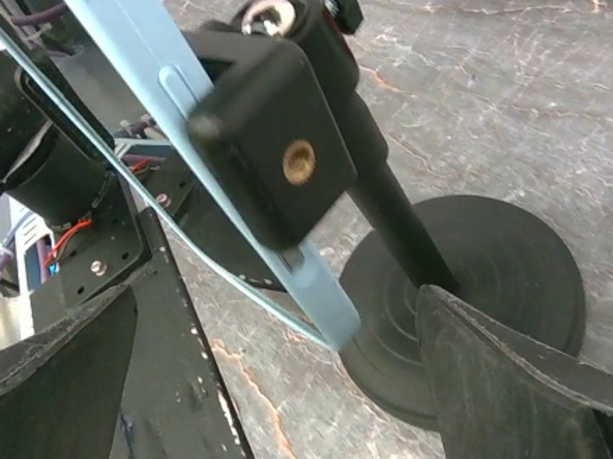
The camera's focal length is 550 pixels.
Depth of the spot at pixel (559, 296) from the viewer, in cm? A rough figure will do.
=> approx. 23 cm
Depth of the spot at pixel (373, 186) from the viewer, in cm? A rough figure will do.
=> approx. 17 cm
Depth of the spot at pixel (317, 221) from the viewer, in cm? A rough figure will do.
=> approx. 10 cm
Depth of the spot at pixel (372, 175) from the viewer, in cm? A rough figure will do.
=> approx. 17 cm
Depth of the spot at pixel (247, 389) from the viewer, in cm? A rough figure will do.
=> approx. 28 cm
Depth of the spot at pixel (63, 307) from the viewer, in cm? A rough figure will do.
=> approx. 38 cm
